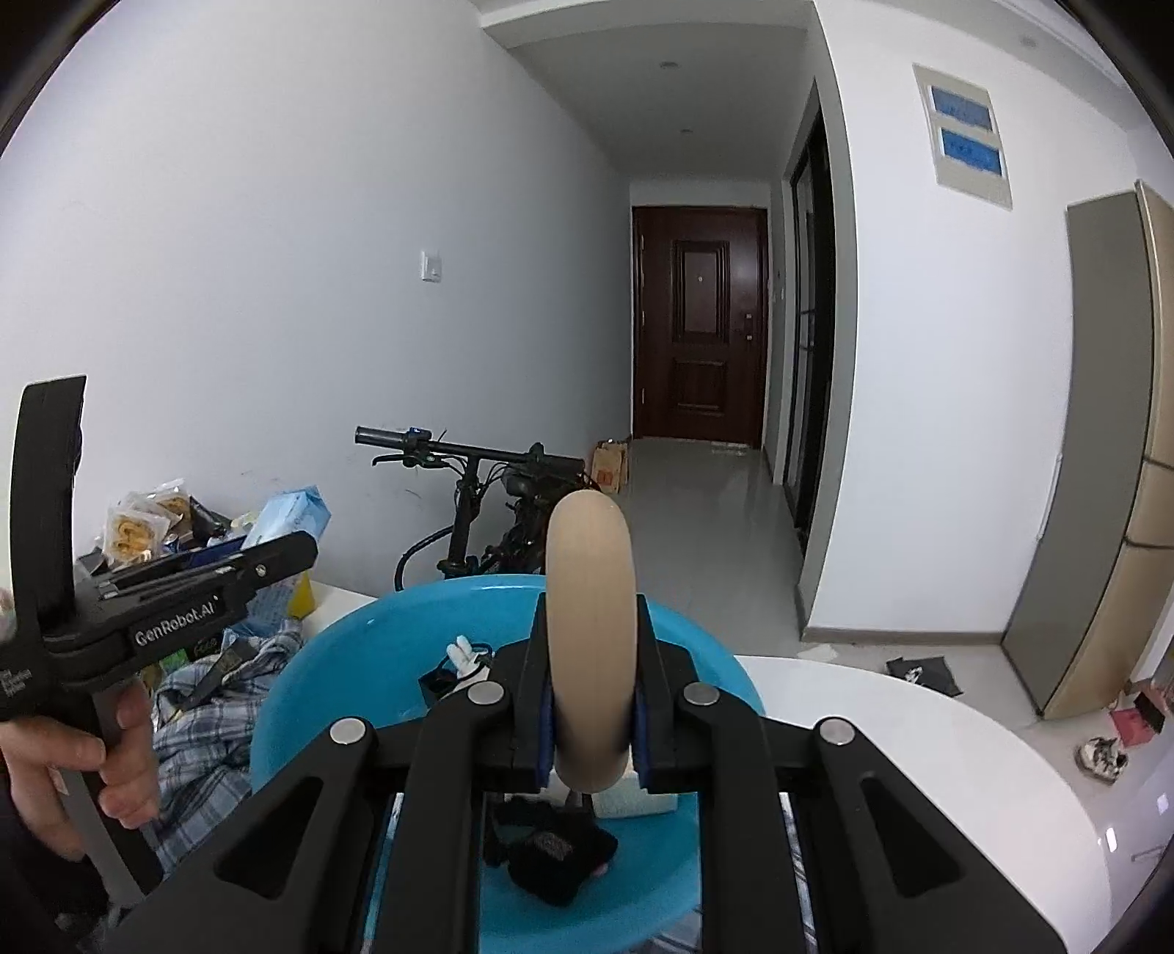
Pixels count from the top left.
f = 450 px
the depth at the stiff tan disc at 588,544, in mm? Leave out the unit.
79
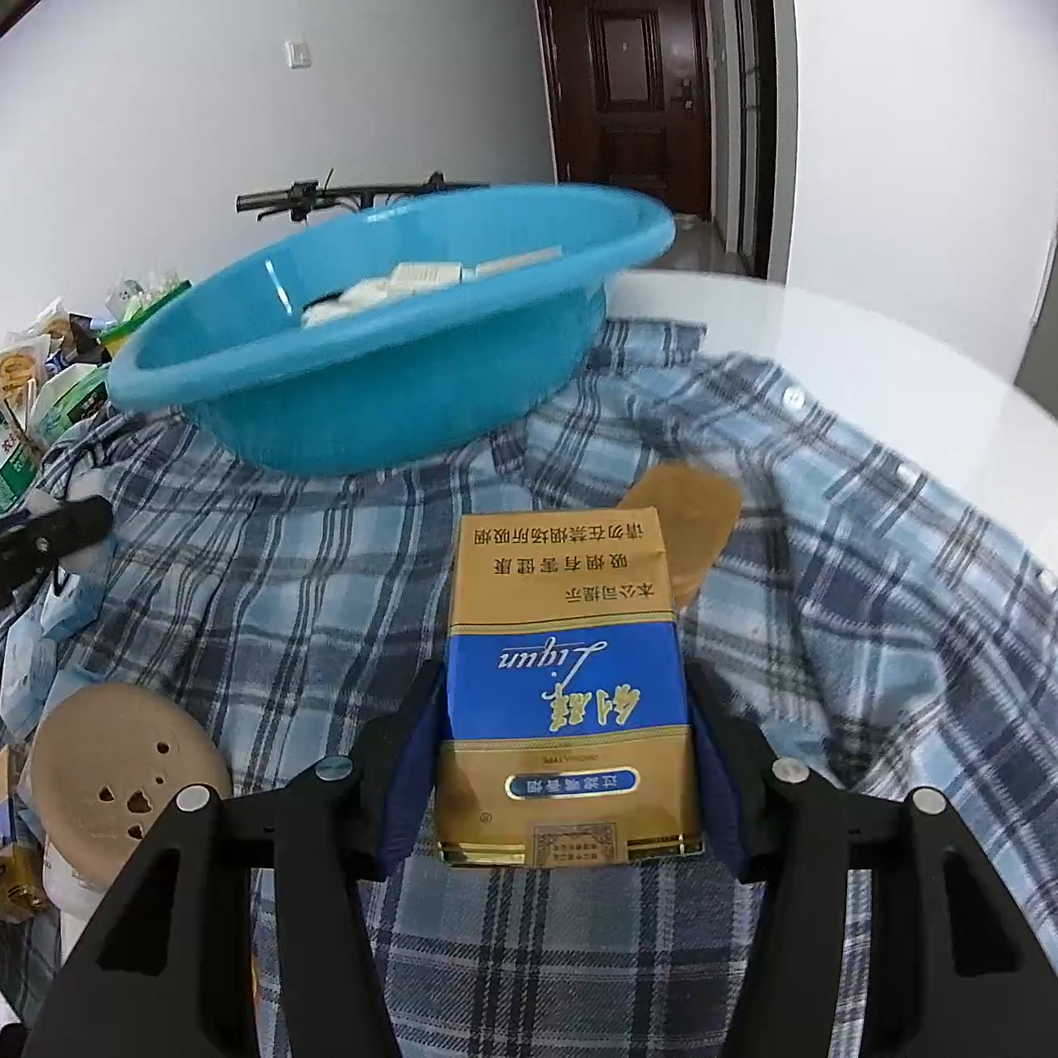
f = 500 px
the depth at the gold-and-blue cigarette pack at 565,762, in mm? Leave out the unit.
96
